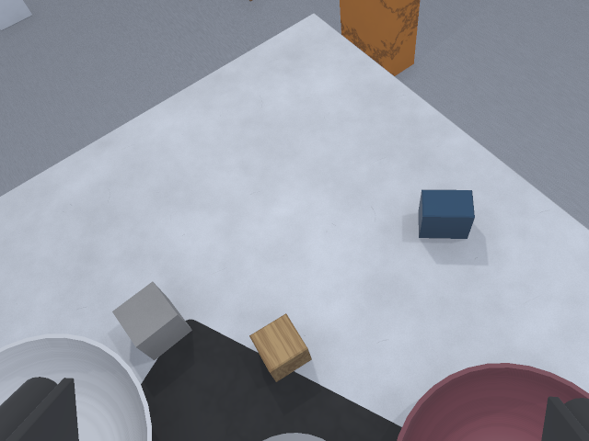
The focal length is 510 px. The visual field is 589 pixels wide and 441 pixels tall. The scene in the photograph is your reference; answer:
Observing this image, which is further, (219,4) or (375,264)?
(219,4)

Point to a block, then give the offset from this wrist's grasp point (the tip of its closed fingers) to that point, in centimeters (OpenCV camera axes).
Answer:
(445, 214), offset (11.2, -5.1, 26.6)

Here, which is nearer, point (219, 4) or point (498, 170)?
point (498, 170)

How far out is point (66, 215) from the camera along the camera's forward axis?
0.473 m

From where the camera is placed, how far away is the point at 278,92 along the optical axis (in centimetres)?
51.7

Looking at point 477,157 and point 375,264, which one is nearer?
point 375,264

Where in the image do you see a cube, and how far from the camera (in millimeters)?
(281, 347), 352 millimeters

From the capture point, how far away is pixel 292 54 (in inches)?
21.37

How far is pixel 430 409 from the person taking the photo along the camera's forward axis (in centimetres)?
32.5

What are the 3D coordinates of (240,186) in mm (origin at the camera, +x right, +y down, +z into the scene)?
(-49, -31, 464)

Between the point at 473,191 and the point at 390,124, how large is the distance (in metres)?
0.103

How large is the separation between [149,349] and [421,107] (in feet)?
1.066

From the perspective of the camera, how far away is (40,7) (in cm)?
210.0

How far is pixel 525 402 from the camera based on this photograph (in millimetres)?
330

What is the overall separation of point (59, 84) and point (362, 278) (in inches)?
70.35

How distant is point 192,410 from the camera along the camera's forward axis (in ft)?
1.211

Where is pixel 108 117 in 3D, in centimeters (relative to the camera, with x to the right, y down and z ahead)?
(-62.9, -35.0, 173.6)

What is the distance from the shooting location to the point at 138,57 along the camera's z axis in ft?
6.140

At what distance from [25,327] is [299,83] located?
0.335m
